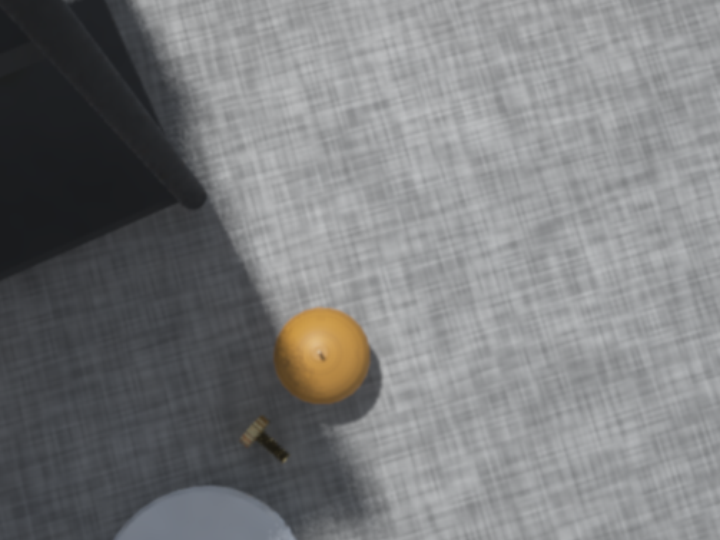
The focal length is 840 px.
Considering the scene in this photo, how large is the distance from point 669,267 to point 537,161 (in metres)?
0.124

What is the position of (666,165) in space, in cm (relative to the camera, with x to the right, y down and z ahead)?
(22.9, -7.8, 62.1)

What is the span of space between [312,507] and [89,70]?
0.339m

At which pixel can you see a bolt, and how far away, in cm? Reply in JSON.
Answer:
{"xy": [264, 439], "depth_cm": 57.6}

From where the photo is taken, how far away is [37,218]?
602 millimetres

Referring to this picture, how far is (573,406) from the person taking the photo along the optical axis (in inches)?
23.36

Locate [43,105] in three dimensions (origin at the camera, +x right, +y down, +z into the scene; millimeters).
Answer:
(-226, -118, 616)

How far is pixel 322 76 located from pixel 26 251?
24.7cm

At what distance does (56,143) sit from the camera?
0.611m

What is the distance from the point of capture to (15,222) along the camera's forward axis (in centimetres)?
60.2

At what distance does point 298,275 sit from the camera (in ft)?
2.004

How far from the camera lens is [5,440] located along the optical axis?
594 mm

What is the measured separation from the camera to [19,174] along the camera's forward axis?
1.994 feet

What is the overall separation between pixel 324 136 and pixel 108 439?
0.872 ft

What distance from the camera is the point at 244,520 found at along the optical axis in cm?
56.9
